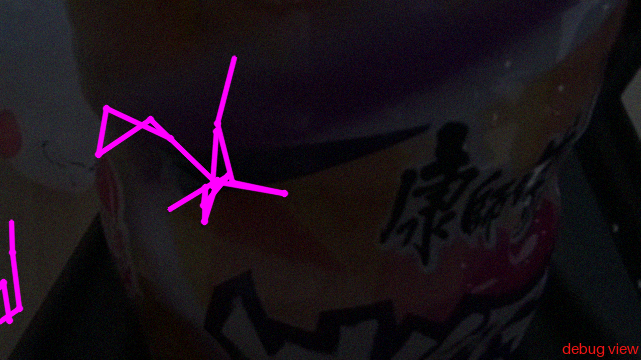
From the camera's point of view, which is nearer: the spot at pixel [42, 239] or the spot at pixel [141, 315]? spot at pixel [141, 315]
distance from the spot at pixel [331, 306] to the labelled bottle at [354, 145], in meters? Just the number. 0.019
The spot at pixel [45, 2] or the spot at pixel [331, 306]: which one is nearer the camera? spot at pixel [331, 306]
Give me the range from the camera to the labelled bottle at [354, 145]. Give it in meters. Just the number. 0.061
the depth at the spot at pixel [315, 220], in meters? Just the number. 0.065
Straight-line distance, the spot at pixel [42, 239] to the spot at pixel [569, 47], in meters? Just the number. 0.258
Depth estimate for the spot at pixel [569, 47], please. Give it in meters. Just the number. 0.065
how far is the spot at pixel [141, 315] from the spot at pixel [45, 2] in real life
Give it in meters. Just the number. 0.153
